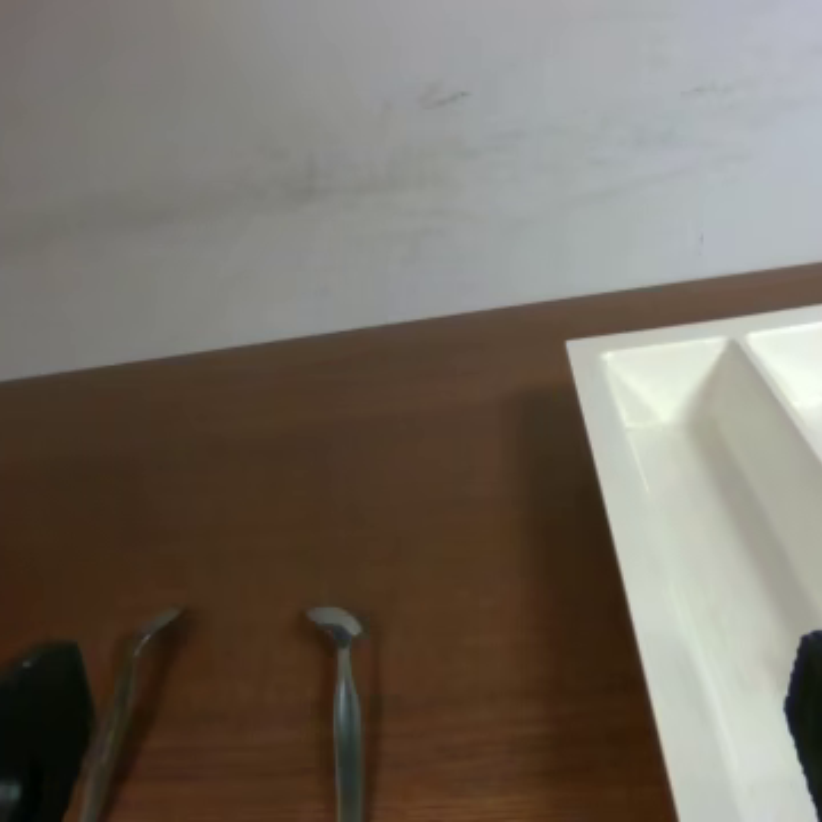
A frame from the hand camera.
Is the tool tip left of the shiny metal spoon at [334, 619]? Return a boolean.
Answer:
false
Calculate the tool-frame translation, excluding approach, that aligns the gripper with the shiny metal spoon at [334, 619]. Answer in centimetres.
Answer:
The gripper should go 5.0cm left and 15.8cm down.
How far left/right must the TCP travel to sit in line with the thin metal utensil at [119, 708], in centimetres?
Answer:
13.8cm left, more or less.
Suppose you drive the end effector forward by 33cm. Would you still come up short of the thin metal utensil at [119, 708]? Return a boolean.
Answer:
false
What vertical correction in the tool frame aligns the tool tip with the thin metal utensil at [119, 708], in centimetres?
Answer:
It's 17.9cm down.
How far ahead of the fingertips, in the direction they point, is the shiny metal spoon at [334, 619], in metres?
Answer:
Something like 0.188m.
